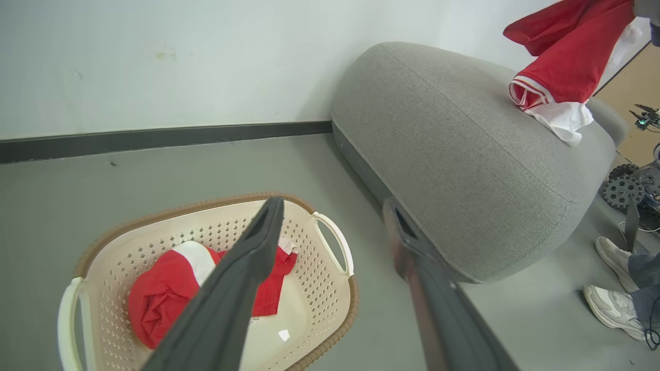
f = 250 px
- Euclidean distance the surface at <410, 29> to the surface at <591, 49>: 39 cm
- line length the surface at <570, 318> to the cushion at <464, 145>: 67 cm
- larger camera distance the cushion at <464, 145> or the surface at <570, 318>: the surface at <570, 318>
- d(the surface at <473, 39>, the surface at <417, 163>): 61 cm
- distance the surface at <454, 70> to the surface at <505, 131>: 18 cm
- the surface at <454, 70> range from camera: 50 cm
- range to the surface at <591, 49>: 39 cm
